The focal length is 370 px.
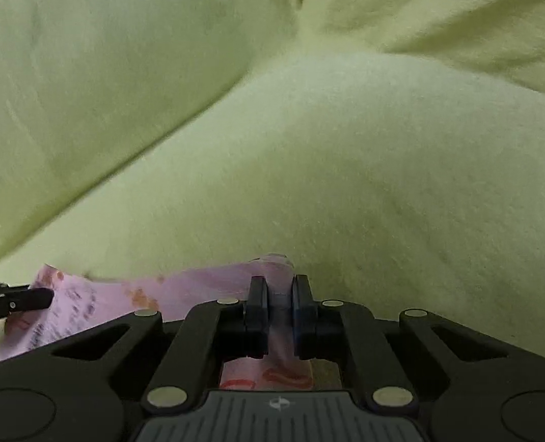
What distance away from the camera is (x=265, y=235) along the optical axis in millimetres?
245

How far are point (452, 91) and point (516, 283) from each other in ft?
0.641

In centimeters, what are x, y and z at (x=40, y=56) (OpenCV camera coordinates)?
(-33.7, -23.2, 44.4)

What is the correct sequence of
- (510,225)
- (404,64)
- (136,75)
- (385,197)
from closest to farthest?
(510,225) → (385,197) → (404,64) → (136,75)

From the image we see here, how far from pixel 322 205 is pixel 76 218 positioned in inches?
14.94

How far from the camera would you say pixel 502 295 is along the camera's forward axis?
139mm

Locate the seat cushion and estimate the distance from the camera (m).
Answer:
[412,171], 0.225 m

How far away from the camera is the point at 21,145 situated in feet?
1.559

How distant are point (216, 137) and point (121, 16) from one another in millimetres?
253

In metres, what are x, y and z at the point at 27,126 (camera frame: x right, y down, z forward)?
(-0.361, -0.134, 0.471)

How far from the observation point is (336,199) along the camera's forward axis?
0.239m

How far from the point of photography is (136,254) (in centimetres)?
30.8

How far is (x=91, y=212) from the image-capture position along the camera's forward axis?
18.00 inches

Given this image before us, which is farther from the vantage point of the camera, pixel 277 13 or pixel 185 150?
pixel 277 13

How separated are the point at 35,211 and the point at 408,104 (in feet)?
1.762

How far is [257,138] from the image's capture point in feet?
1.224

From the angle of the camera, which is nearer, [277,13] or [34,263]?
[34,263]

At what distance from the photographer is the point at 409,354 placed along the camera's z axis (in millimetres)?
78
